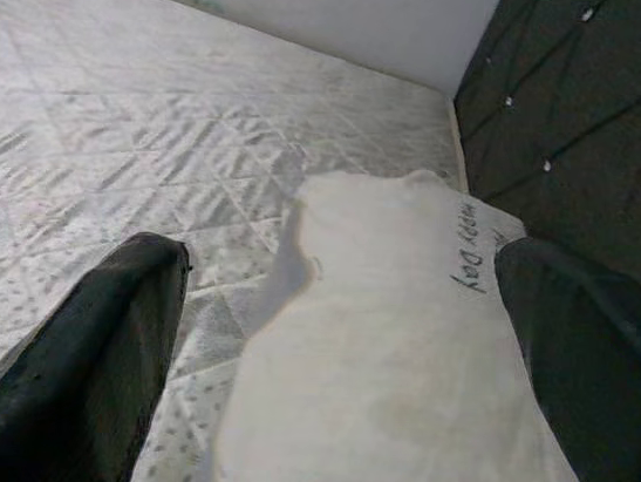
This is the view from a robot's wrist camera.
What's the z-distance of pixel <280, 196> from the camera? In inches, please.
The depth is 29.7 in.
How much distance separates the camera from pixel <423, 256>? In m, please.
Its depth is about 0.444 m.
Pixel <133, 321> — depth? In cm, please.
7.1 cm or so.
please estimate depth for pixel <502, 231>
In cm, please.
About 53.3 cm from the camera.
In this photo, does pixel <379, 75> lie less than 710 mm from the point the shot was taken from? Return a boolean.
false
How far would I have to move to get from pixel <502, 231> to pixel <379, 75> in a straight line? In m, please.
About 0.864 m.
